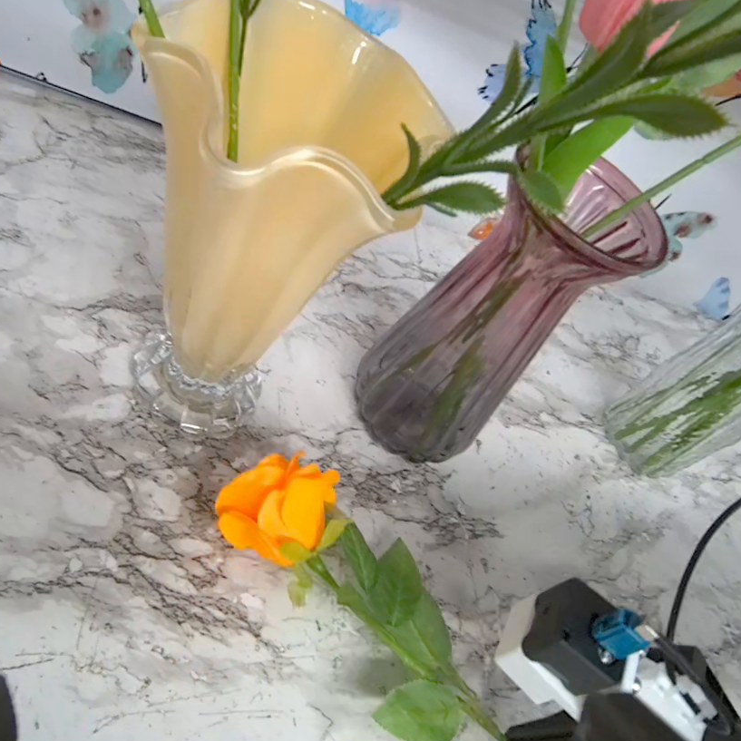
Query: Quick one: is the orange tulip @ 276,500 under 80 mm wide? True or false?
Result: true
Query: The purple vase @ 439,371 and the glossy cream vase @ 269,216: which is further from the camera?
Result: the purple vase
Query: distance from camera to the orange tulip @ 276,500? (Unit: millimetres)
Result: approx. 322 mm
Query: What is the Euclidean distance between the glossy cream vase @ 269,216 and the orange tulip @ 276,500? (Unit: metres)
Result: approx. 0.143 m
